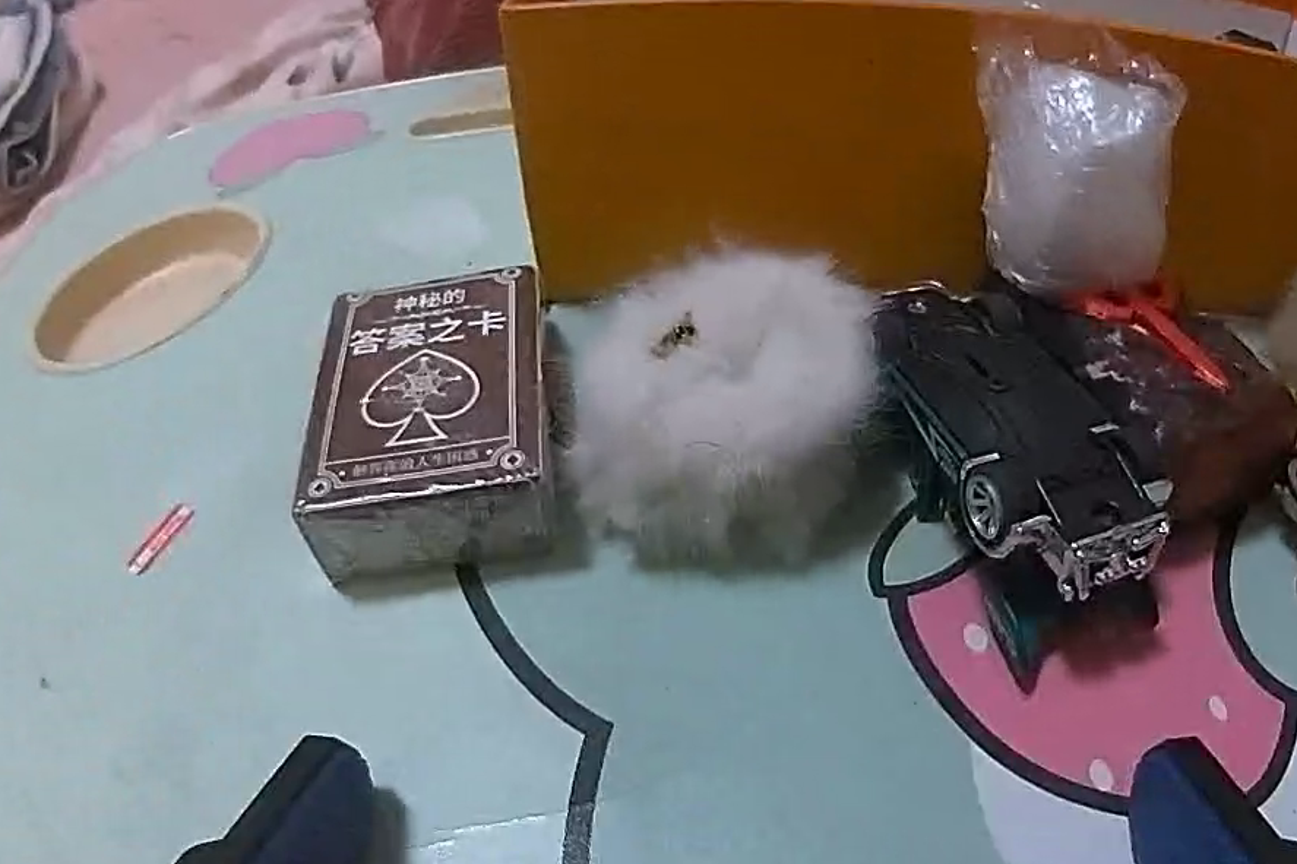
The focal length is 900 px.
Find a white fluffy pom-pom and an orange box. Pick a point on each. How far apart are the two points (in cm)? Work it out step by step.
White fluffy pom-pom: at (727, 382), depth ≈ 13.4 cm
Orange box: at (727, 65), depth ≈ 14.9 cm
Difference in the image plane ≈ 6.0 cm
Depth difference = 14.9 - 13.4 = 1.5 cm
Distance = √(difference in the image plane² + depth difference²) = √(6.0² + 1.5²) = 6.2 cm
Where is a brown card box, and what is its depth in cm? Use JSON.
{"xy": [427, 414], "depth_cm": 13.8}
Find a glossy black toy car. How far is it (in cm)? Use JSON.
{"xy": [1028, 461], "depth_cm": 12.3}
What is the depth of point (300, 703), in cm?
12.3
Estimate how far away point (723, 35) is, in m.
0.145
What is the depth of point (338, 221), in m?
0.221
